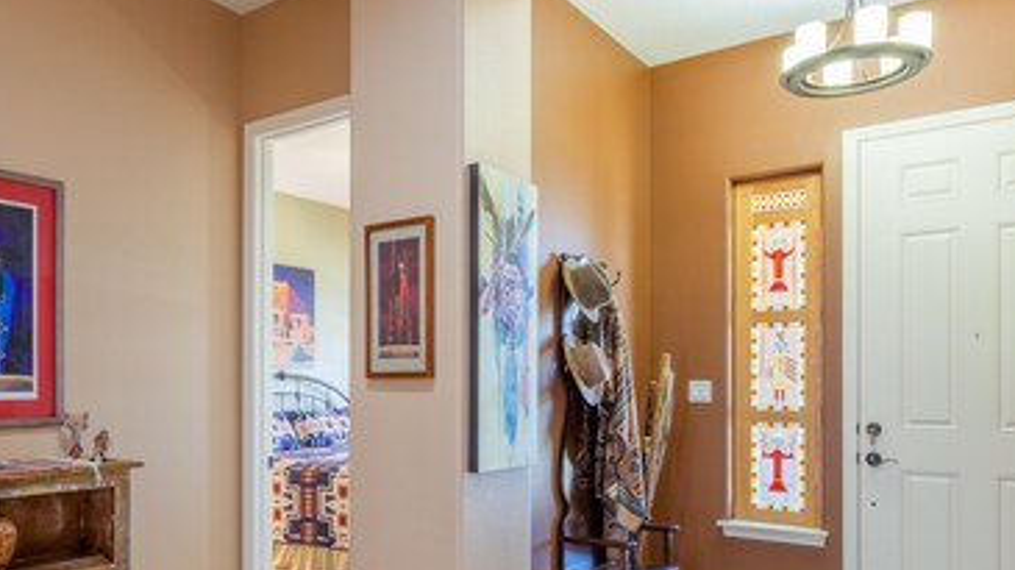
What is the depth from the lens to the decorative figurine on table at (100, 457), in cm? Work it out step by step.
Edges: (102, 428), (98, 484)
True span parallel to the image plane: about 20.5 cm
Span in pixels = sqrt((102 - 98)^2 + (484 - 428)^2) = 56 px
Focal length: about 820 px
Depth = focal length * true span / span in pixels = 820 * 20.5 / 56 = 300.2 cm
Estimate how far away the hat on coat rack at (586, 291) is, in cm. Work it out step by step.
Edges: (587, 256), (587, 316)
True span parallel to the image plane: about 26.0 cm
Span in pixels = 316 - 256 = 60 px
Depth = focal length * true span / span in pixels = 820 * 26.0 / 60 = 355.3 cm
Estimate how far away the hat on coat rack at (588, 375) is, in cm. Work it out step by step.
Edges: (566, 336), (602, 403)
True span parallel to the image plane: about 32.3 cm
Span in pixels = sqrt((602 - 566)^2 + (403 - 336)^2) = 76 px
Depth = focal length * true span / span in pixels = 820 * 32.3 / 76 = 348.5 cm
